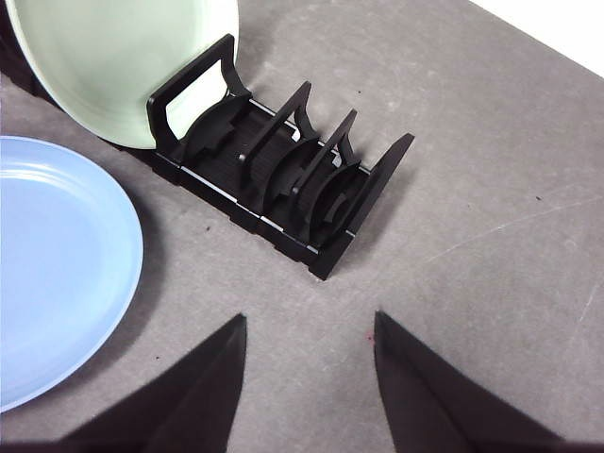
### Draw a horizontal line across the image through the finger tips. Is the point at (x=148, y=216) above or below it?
Above.

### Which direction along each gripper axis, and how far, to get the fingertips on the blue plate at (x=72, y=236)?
Left 17.3 centimeters, down 4.8 centimeters, forward 18.3 centimeters.

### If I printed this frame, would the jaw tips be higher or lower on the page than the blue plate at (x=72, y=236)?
Lower.

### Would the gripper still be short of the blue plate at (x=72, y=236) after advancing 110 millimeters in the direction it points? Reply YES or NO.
YES.

